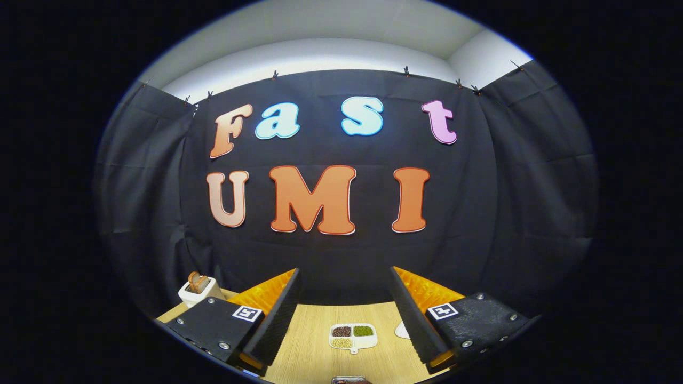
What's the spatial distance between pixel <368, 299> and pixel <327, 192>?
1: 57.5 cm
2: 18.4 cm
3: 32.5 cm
1
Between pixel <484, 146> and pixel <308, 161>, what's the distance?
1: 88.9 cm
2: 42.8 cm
1
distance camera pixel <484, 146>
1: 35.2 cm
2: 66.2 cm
2
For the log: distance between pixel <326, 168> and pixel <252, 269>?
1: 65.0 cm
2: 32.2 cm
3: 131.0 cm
1
